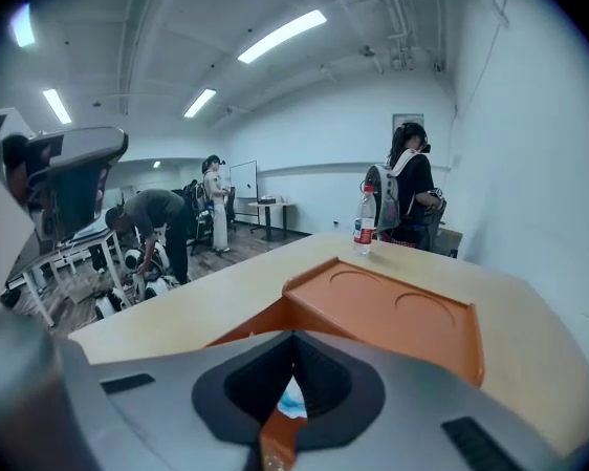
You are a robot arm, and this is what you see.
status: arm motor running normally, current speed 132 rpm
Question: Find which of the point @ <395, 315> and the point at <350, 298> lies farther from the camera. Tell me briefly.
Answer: The more distant is the point at <350, 298>.

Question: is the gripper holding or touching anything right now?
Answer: it seems to be touching the edge of something orange between its jaws.

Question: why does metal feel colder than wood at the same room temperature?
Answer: metal conducts heat away from your skin faster than wood does.

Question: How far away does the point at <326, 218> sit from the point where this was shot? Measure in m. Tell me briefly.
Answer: Roughly 3.2 meters.

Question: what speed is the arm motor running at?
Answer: 132 rpm

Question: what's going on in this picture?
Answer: a wide-angle view from a gripper over a light wooden table with an orange tray and a plastic bottle, with a few people busy in the room behind it.

